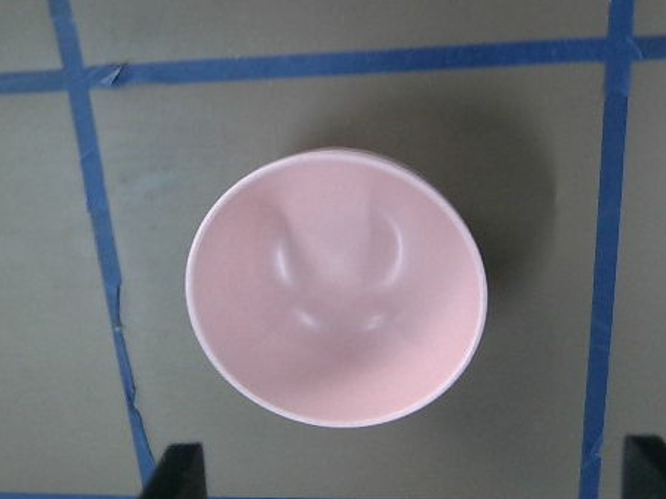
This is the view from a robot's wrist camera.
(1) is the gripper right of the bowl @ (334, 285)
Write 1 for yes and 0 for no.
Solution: 1
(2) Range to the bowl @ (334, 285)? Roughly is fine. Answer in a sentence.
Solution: The camera is 324 mm from the bowl @ (334, 285).
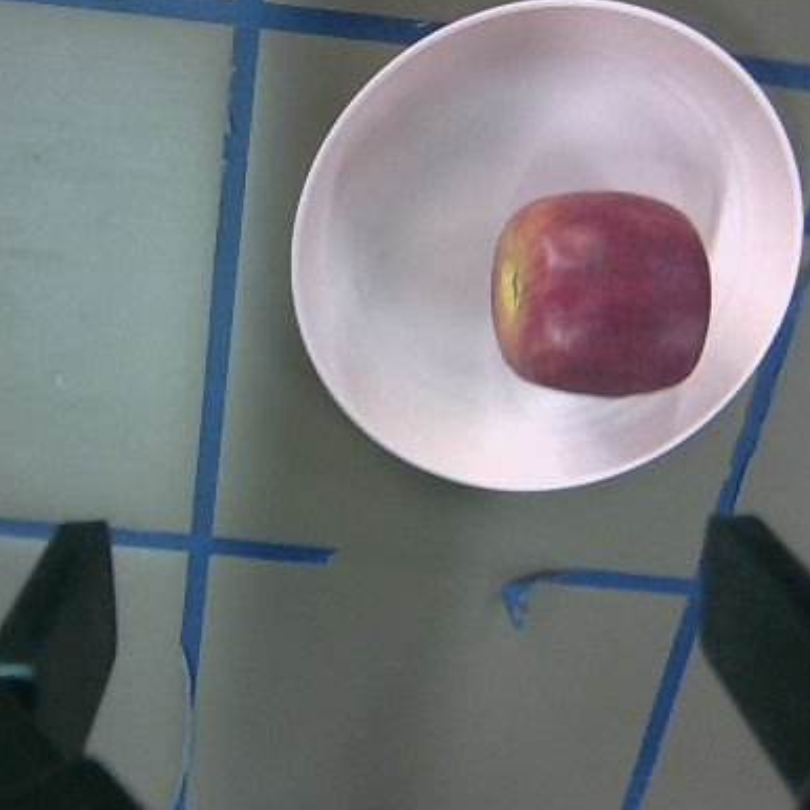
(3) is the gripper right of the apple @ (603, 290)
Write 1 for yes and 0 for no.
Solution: 0
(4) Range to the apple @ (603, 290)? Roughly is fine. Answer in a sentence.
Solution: The camera is 322 mm from the apple @ (603, 290).
